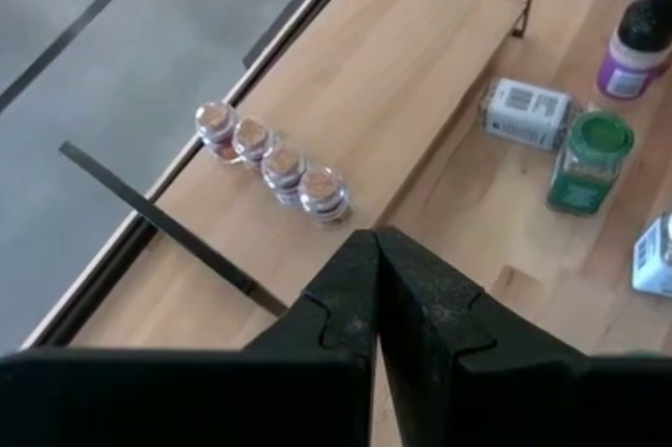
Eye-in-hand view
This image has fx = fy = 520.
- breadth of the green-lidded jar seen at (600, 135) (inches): 1.8
